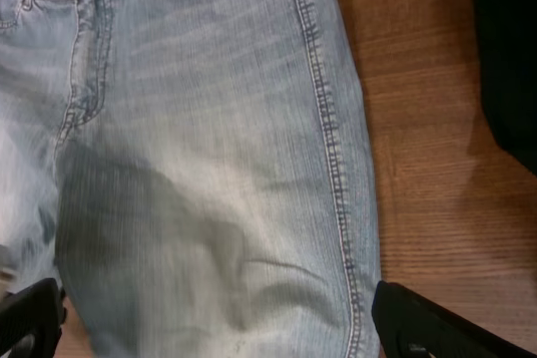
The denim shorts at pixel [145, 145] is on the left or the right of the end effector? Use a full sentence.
From the hand's current position, the denim shorts at pixel [145, 145] is to the left.
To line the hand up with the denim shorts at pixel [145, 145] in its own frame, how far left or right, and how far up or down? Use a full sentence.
The in-plane displacement from the gripper axis to the denim shorts at pixel [145, 145] amounts to 0.072 meters left and 0.026 meters down.
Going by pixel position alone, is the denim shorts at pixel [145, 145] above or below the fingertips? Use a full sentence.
The denim shorts at pixel [145, 145] appears above the fingertips in the photo.
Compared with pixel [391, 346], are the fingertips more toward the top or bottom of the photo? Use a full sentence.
The fingertips are nearer the top of the photo than pixel [391, 346].
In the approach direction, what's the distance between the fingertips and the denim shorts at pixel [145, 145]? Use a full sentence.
Only counting the approach direction, the denim shorts at pixel [145, 145] is forward of the fingertip plane by 0.206 meters.
